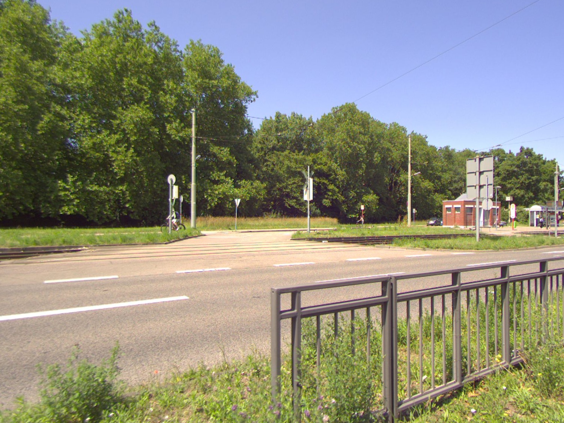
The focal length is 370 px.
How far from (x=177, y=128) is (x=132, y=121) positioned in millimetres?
4712

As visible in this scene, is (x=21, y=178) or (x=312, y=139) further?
(x=312, y=139)

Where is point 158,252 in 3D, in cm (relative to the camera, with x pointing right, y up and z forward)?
(-436, -141, 1325)

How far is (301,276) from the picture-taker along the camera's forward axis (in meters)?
8.96

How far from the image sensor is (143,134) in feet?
116

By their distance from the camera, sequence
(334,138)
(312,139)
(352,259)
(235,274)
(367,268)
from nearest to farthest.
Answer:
(235,274), (367,268), (352,259), (334,138), (312,139)

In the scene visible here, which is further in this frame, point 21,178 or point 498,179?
point 498,179

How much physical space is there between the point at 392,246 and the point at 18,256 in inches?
564

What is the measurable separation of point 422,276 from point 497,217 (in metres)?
47.8

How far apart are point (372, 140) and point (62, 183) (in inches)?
2090

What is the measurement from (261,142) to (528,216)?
149 ft

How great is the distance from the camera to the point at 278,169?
59939 mm

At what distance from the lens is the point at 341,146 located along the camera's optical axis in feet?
208

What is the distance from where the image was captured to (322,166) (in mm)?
62755

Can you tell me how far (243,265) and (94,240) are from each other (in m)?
9.96

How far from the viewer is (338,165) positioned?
66.3 metres

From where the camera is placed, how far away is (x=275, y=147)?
70413 mm

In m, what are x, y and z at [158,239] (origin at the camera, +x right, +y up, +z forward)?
(-6.08, -1.33, 18.48)

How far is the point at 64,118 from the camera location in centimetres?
3420

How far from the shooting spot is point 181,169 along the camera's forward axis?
41.6 m

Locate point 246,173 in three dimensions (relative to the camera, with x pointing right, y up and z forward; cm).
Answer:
(-478, 498, 5096)

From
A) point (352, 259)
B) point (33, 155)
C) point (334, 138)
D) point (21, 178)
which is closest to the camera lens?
point (352, 259)

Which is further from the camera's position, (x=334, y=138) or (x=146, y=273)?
(x=334, y=138)
